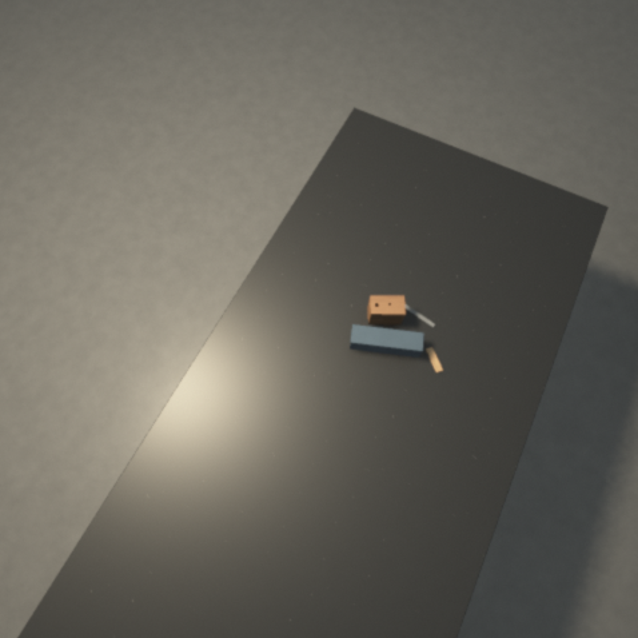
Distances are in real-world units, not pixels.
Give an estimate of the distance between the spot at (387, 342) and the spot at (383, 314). roughly 6.7 centimeters
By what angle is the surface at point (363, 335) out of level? roughly 1 deg
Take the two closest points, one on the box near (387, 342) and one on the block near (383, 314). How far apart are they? roughly 2.5 centimeters
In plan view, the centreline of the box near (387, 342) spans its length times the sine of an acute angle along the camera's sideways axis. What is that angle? roughly 81 deg
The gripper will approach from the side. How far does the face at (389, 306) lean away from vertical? roughly 89 deg
